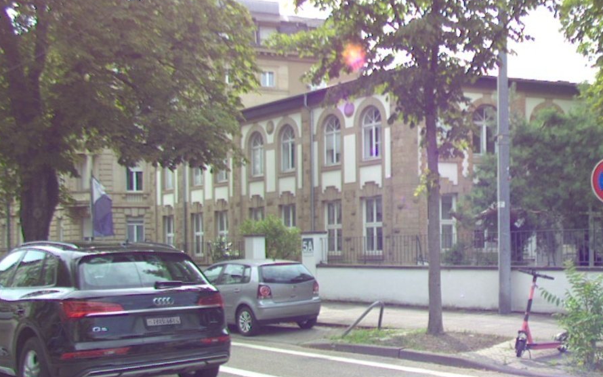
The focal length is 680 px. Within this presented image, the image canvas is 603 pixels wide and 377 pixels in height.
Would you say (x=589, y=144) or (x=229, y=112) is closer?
(x=589, y=144)

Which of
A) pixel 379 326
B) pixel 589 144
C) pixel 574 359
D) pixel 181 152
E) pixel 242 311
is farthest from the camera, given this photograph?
pixel 181 152

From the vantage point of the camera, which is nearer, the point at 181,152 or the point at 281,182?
the point at 181,152

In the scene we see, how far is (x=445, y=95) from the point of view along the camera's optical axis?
10459 mm

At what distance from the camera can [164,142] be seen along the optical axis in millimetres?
22552

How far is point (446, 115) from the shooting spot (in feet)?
37.6

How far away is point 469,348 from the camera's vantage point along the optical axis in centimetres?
970

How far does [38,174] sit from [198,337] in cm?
2065

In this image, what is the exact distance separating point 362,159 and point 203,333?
21.9 metres

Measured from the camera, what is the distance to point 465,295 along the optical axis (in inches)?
589

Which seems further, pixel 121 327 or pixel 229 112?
pixel 229 112

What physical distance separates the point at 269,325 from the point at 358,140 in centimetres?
2147

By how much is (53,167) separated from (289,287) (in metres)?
13.5

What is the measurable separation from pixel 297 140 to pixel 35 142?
10.7m

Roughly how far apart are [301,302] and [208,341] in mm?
7548

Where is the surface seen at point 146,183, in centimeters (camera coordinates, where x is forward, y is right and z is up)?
(5025, -1054, 24)

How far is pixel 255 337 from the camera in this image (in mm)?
6144

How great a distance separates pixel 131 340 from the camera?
5678 mm

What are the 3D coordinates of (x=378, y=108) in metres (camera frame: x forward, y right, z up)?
(26.54, 3.03, 3.01)

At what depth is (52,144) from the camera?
80.6 feet

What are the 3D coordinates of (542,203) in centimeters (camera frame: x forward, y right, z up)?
(1887, 698, -39)

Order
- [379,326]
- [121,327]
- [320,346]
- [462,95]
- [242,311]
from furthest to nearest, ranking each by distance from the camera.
1. [379,326]
2. [320,346]
3. [462,95]
4. [242,311]
5. [121,327]

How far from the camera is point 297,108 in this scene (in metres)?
30.5
